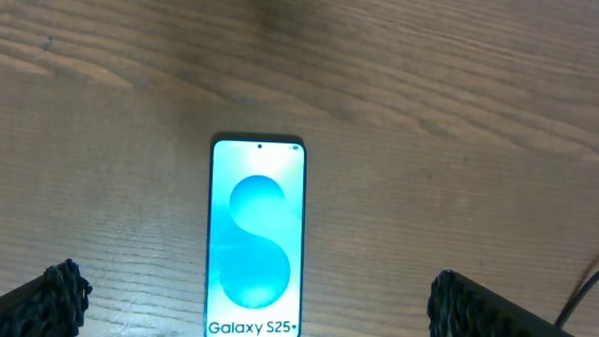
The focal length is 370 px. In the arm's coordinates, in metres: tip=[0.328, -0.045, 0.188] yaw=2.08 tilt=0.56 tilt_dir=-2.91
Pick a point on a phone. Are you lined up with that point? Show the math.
Phone: at (252, 311)
Spot straight below the gripper: (213, 225)
Error right in the image ~ 0.031 m
Error up in the image ~ -0.065 m
Image right, in the arm's axes = (cos(yaw), sin(yaw)) = (cos(2.08), sin(2.08)) = (-0.487, 0.873)
Image up, in the arm's axes = (-sin(yaw), cos(yaw)) = (-0.873, -0.487)
Move = error right * image right + error up * image up = 0.031 * (-0.487, 0.873) + (-0.065) * (-0.873, -0.487) = (0.042, 0.059) m
Goal = tip + move = (0.328, -0.045) + (0.042, 0.059) = (0.370, 0.014) m
Distance to move = sqrt(0.042**2 + 0.059**2) = 0.072 m
Lined up (within 0.02 m)? 0.072 >= 0.02, so no
